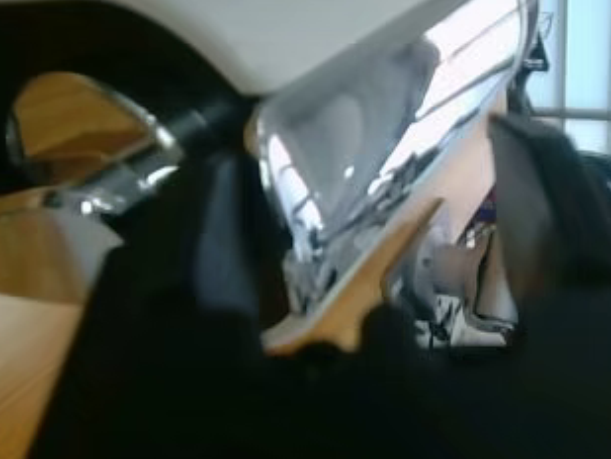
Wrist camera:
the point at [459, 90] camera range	0.171 m
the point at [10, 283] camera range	0.138 m
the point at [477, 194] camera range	0.899 m
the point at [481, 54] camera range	0.182 m
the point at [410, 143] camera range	0.150 m
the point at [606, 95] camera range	2.299 m
